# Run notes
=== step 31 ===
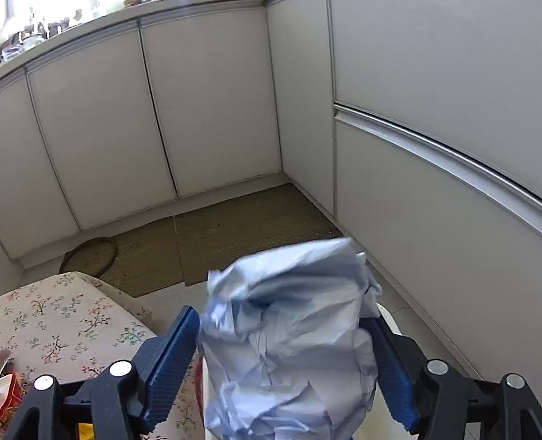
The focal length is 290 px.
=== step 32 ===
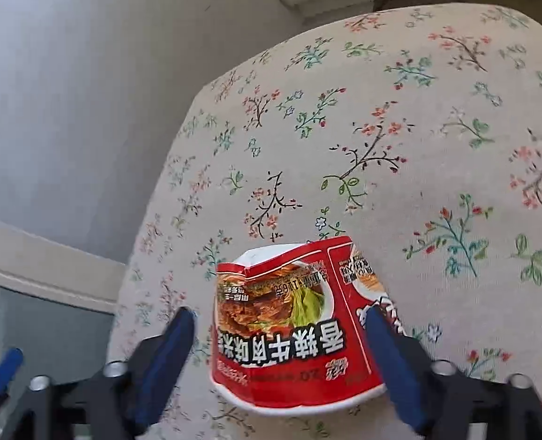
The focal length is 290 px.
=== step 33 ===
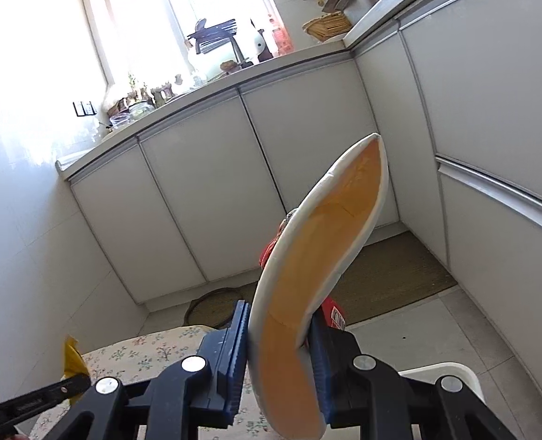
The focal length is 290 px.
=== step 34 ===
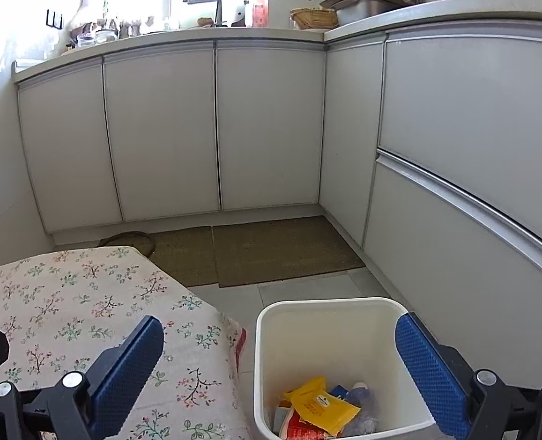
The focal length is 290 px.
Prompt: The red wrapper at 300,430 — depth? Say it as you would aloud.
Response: Thirty-four centimetres

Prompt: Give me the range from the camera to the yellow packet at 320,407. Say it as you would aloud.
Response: Thirty-seven centimetres

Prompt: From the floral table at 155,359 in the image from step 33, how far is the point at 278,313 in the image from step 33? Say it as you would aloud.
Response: Fifty-four centimetres

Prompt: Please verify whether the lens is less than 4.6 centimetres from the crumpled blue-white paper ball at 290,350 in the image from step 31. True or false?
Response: False

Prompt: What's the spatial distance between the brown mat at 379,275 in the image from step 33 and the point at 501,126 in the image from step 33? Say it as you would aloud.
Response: Sixty-nine centimetres

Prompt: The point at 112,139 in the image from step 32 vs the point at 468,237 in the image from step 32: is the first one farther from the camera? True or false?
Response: True

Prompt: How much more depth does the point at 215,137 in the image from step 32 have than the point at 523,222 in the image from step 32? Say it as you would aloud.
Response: Twenty-one centimetres

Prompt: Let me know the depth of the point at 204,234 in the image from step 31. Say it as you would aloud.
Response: Ninety-four centimetres

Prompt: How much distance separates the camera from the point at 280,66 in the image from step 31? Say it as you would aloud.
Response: Eighty-one centimetres

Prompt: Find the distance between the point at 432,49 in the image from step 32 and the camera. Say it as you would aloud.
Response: Seventeen centimetres

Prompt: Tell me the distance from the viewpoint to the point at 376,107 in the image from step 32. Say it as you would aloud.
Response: Nineteen centimetres

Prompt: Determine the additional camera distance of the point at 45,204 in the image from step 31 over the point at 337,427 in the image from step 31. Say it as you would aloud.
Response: Seventy-three centimetres

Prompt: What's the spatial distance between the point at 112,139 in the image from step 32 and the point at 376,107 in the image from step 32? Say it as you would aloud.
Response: Forty-seven centimetres

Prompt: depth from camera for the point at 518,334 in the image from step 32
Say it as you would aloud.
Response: Ten centimetres

